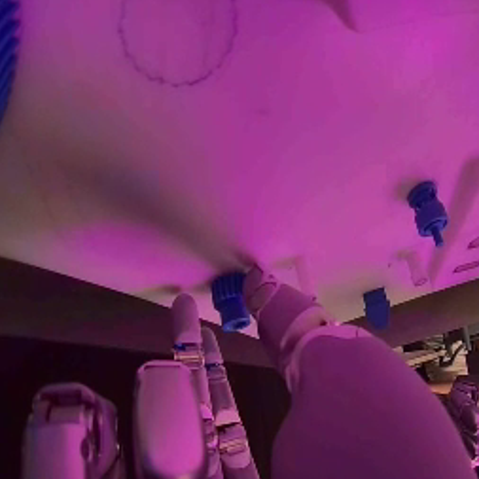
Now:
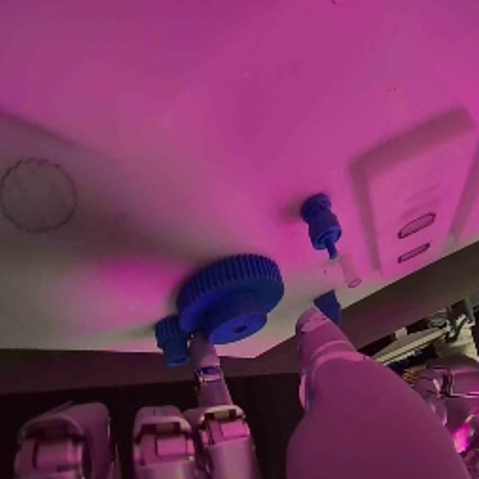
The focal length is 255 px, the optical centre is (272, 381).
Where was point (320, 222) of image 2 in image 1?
[432, 209]
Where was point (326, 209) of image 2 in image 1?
[436, 198]
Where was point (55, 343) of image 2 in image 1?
[89, 275]
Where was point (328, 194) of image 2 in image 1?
[436, 184]
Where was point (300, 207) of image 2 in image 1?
[409, 189]
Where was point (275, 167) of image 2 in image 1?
[418, 138]
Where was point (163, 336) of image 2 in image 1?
[223, 294]
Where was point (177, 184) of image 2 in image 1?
[335, 107]
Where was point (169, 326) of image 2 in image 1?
[232, 284]
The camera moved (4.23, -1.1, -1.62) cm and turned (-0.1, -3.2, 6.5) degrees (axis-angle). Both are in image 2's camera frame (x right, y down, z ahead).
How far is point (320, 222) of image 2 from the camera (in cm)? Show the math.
Same point in image 1: (432, 209)
Lens distortion: too large to triangulate
Depth by eye ≈ 9.4 cm
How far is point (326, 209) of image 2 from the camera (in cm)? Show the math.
Same point in image 1: (436, 198)
Lens distortion: too large to triangulate
Depth by eye ≈ 9.5 cm
